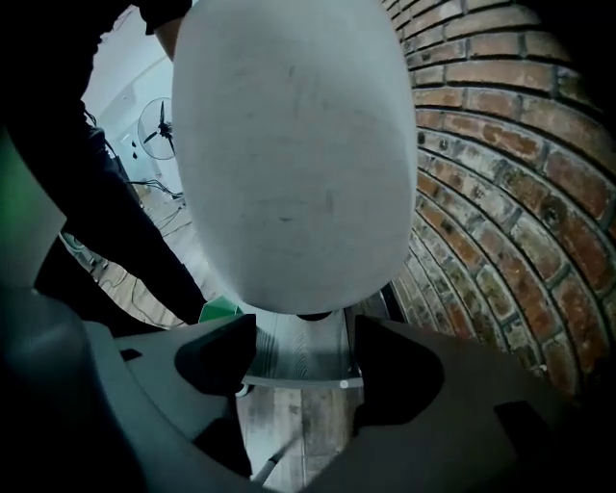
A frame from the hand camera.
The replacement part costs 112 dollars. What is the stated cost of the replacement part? 112 dollars
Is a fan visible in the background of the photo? Yes, a fan is visible in the background.
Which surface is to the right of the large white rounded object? A brick wall is to the right of the large white rounded object.
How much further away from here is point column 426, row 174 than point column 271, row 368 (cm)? By about 10.4 centimeters.
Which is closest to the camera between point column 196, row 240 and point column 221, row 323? The nearer one is point column 221, row 323.
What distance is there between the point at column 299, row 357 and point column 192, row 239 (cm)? It comes to 135.9 centimeters.
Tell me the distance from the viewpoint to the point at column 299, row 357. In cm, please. I'd say 21.5 centimeters.
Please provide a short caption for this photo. Large pale rounded object beside a brick wall
